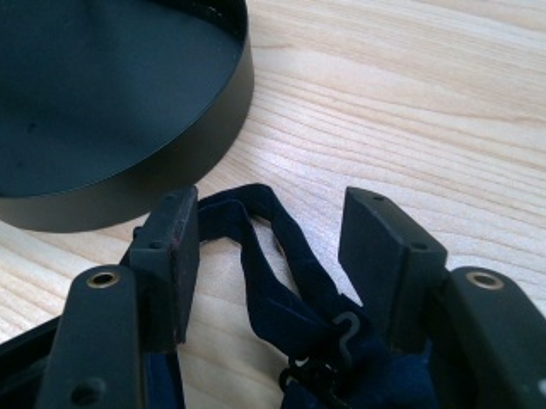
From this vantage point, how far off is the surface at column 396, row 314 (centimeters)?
7.7 centimeters from the camera.
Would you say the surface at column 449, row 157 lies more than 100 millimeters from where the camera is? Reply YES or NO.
YES
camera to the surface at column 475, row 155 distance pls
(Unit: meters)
Roughly 0.152 meters.
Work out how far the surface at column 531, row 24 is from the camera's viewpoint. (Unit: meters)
I'd say 0.185 meters.
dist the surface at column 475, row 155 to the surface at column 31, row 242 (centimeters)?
Around 17.9 centimeters, point to point.
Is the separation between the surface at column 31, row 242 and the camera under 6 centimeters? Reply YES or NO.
NO
